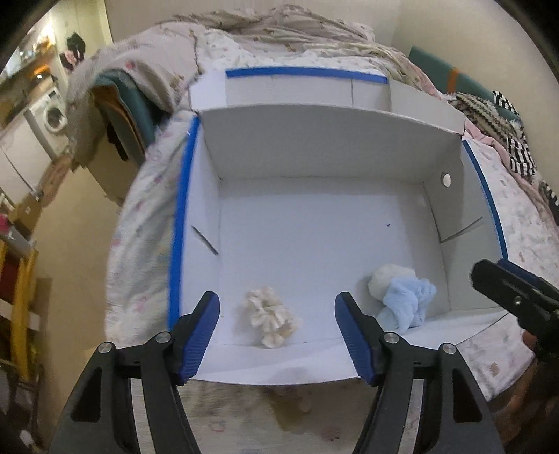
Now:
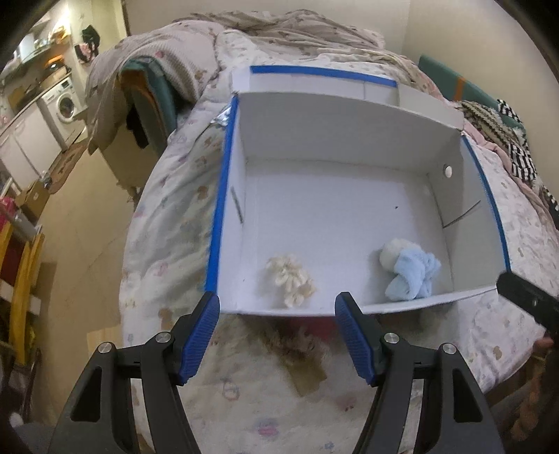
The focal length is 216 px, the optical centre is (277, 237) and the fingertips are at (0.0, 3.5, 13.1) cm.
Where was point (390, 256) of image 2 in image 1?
[379, 286]
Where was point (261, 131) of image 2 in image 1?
[232, 150]
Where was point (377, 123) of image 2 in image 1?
[365, 132]
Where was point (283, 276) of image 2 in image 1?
[260, 316]
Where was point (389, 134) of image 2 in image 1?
[380, 143]
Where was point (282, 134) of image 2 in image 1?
[256, 152]
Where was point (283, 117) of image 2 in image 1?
[255, 133]
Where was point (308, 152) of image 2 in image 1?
[288, 168]
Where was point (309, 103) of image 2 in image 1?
[282, 115]
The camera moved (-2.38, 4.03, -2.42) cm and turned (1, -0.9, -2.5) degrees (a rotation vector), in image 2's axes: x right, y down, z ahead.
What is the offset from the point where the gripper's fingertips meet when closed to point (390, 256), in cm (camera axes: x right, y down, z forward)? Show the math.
Match in image 1: (379, 286)
Lens distortion: too large to triangulate
Depth ~ 23.9 cm
Right of the camera ~ 14.0 cm
Down from the camera ~ 2.3 cm
From the fingertips = (right, down, depth) - fingertips = (14.0, 2.3, 23.9) - (0.0, 3.5, 13.1) = (14.0, -1.2, 10.8) cm
Is that point where the fingertips would close? no
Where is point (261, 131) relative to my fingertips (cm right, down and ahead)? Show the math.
Match in image 1: (232, 150)
Lens distortion: too large to triangulate
Depth ~ 25.9 cm
Right of the camera ~ -2.1 cm
Down from the camera ~ -13.9 cm
From the fingertips = (right, down, depth) - fingertips = (-2.1, -13.9, 25.9) - (0.0, 3.5, 13.1) = (-2.1, -17.4, 12.8) cm
Is that point where the fingertips would close? no
